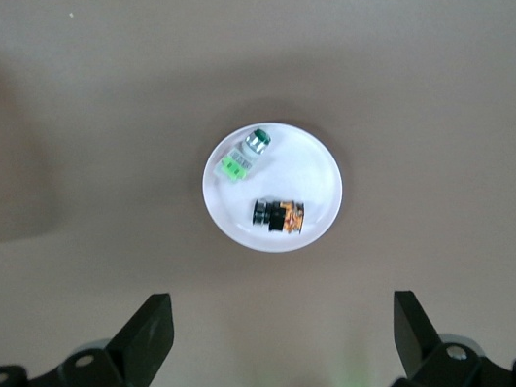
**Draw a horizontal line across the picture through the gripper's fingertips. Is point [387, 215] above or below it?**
above

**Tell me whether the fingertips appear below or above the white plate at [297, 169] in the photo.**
below

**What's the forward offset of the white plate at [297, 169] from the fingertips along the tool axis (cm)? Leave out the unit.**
34.4

